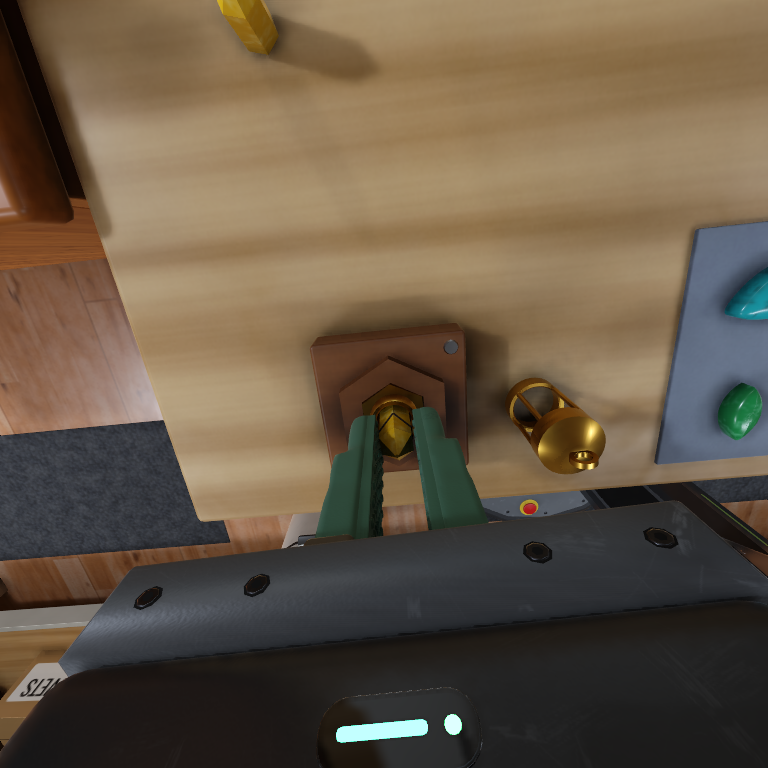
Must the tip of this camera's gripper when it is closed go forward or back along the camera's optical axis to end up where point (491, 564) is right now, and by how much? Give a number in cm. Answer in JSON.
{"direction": "back", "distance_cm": 9.9}

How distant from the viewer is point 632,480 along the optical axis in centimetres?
21.8

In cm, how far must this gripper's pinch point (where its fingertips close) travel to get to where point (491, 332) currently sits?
7.2

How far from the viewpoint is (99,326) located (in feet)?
3.48

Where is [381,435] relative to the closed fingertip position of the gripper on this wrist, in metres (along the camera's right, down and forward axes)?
(-0.007, 0.000, -0.013)

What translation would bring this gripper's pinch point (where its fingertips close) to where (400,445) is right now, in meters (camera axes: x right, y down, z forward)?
(0.001, 0.003, -0.019)

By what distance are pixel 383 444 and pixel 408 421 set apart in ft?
0.06

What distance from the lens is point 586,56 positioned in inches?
5.81

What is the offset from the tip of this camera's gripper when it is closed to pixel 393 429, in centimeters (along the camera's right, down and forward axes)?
(-0.2, -0.3, -1.5)

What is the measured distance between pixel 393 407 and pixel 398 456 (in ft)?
0.10

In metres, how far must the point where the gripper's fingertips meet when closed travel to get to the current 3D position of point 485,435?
0.07

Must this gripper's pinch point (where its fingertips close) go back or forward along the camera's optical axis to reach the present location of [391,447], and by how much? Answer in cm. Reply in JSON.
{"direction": "back", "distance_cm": 1.9}

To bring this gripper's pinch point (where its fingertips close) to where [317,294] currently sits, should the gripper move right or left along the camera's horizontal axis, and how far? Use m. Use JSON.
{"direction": "left", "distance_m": 0.038}

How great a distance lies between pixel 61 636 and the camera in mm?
1188

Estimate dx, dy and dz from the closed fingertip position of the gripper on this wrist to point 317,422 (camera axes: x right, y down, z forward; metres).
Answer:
(-0.043, 0.000, 0.043)

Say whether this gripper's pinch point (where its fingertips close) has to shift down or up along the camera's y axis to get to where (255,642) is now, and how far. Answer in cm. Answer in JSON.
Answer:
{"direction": "down", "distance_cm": 1.9}

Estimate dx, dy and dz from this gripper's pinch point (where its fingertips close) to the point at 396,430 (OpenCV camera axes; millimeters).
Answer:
(-1, -2, -15)

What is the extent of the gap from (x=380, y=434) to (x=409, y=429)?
0.47 inches

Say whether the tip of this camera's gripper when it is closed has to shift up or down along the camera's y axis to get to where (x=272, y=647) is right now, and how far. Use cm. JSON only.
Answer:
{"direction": "down", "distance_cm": 2.0}

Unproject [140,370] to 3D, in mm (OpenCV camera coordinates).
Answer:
(-726, -40, 1106)
